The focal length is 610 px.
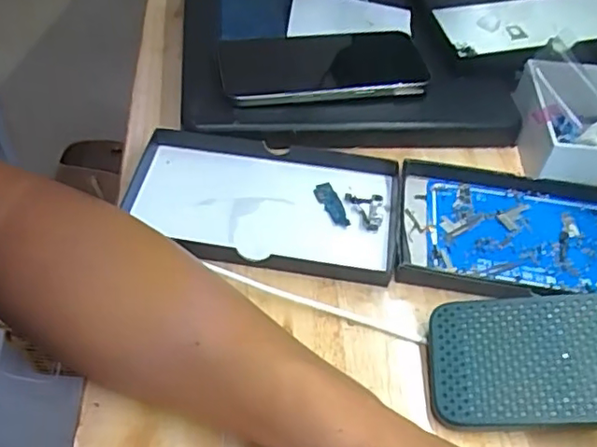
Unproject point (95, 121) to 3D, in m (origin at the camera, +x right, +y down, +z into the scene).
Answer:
(-0.379, -0.188, 1.143)

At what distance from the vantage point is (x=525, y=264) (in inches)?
15.18

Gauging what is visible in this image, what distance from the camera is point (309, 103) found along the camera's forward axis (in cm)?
46.8

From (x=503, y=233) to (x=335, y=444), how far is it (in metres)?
0.22

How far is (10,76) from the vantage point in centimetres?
112.7

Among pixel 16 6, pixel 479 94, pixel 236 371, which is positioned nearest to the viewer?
pixel 236 371

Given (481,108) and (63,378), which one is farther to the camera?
(63,378)

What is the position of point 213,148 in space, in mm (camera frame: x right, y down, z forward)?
(-62, -54, 449)

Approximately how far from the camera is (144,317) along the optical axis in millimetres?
276

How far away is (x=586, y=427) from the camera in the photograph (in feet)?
0.96

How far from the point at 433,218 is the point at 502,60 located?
17.3 cm

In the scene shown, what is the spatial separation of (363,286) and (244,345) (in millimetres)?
130

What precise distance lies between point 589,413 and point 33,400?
1.00 metres

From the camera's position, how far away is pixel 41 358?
1083mm

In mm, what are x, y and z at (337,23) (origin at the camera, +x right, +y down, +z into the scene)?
(31, -161, 509)

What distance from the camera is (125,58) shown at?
3.367 ft

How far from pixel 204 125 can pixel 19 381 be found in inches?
32.28

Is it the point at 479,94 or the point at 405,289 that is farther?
the point at 479,94

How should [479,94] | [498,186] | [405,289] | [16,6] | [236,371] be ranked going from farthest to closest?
1. [16,6]
2. [479,94]
3. [498,186]
4. [405,289]
5. [236,371]

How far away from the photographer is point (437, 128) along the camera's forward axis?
1.520 ft

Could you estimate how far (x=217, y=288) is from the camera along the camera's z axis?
29.6 centimetres

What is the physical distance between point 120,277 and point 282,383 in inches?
3.78

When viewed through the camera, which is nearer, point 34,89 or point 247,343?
point 247,343
